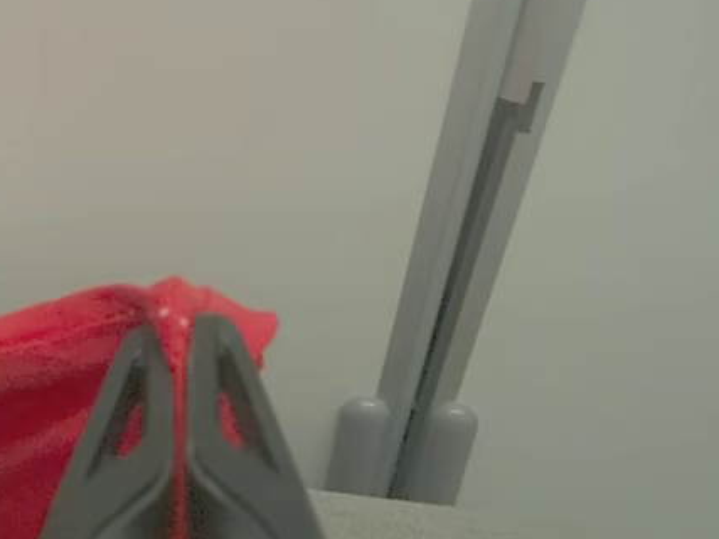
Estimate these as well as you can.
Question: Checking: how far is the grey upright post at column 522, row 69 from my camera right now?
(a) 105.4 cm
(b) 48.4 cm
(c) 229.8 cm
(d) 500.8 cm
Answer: b

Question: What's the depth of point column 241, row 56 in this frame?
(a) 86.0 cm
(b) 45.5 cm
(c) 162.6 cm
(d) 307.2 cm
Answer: b

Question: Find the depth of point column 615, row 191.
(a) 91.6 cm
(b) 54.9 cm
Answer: b

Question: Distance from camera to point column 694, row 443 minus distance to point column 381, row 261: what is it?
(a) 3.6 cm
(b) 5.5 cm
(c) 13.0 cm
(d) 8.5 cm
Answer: c

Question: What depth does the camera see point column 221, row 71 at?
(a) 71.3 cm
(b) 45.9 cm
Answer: b

